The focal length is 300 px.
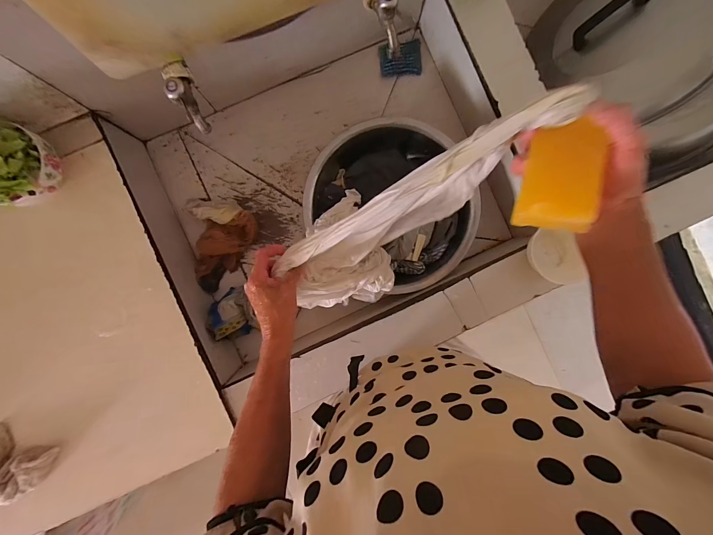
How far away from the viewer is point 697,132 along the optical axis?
55.3 centimetres

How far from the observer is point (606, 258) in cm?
29.3

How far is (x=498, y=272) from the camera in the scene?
557mm

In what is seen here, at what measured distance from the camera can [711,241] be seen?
1087 millimetres

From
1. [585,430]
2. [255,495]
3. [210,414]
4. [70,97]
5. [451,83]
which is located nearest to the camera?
[585,430]

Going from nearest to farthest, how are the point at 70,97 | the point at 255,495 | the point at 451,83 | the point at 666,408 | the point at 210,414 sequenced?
the point at 666,408 → the point at 255,495 → the point at 70,97 → the point at 451,83 → the point at 210,414

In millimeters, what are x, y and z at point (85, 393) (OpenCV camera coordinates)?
(-611, 284, 676)

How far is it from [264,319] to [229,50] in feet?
1.992

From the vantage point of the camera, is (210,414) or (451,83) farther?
(210,414)

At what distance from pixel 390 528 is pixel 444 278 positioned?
0.472 meters

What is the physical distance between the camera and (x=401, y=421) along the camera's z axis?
223 millimetres

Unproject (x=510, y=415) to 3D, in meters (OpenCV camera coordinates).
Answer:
(0.103, 0.099, 0.201)

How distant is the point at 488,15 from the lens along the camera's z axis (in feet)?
1.806

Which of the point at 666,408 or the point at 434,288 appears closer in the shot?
the point at 666,408

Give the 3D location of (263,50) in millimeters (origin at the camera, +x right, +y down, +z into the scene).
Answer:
(-204, -475, 656)

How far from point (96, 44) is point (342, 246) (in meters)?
0.405

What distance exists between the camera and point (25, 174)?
0.465 meters

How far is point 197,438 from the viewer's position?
2.926 feet

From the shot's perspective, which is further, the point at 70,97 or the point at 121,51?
the point at 70,97

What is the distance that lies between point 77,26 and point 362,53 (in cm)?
50.7

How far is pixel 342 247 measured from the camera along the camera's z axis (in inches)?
18.67

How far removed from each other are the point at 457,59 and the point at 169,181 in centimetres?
66.5

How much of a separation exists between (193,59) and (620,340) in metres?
0.866
